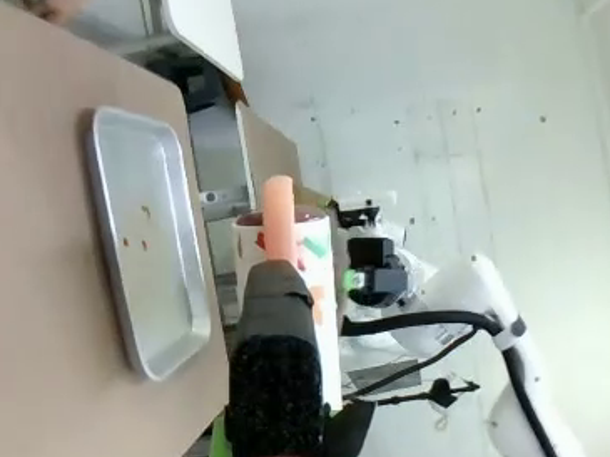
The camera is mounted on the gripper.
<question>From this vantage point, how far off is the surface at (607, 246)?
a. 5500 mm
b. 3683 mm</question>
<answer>b</answer>
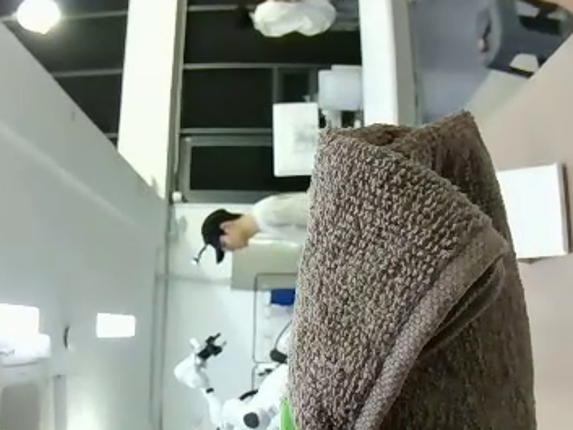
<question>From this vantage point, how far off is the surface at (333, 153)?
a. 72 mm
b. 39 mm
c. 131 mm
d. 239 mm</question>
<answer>c</answer>
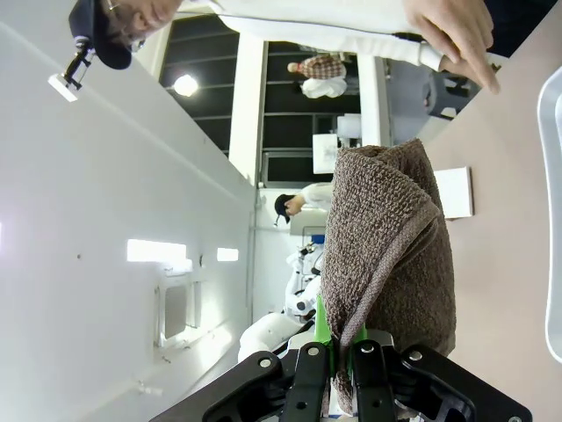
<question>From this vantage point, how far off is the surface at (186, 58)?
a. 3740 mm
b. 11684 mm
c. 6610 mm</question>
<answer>c</answer>
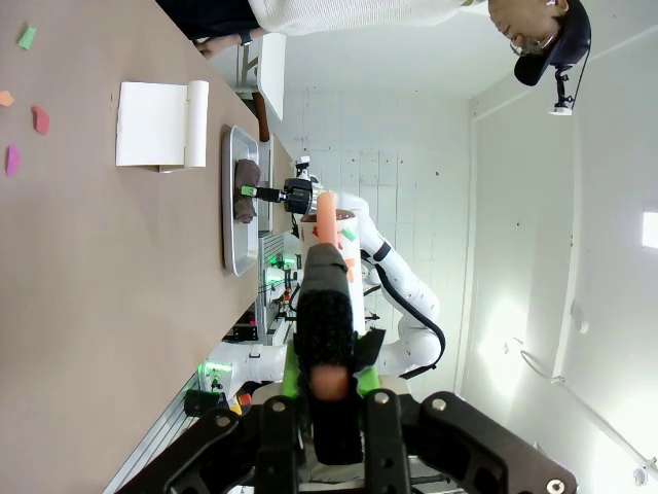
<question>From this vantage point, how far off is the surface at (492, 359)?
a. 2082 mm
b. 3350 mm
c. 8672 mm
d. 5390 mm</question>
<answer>b</answer>
